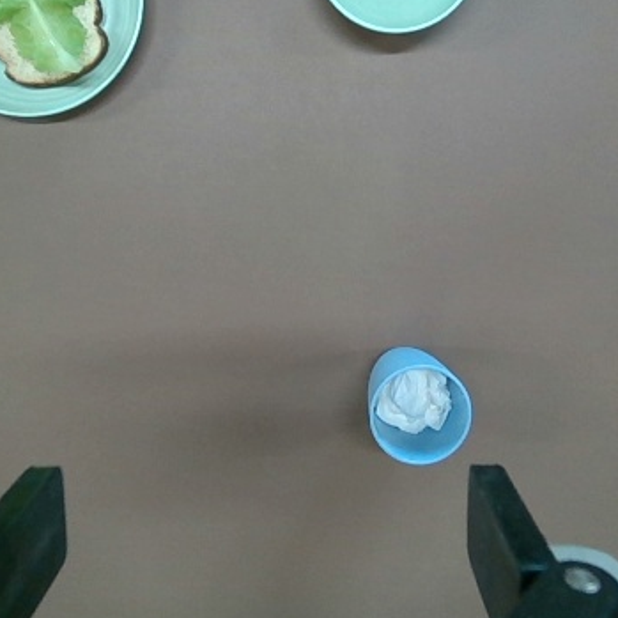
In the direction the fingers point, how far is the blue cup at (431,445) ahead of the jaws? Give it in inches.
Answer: 14.6in
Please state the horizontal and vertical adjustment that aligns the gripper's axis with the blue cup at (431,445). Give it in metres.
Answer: Right by 0.105m, down by 0.149m
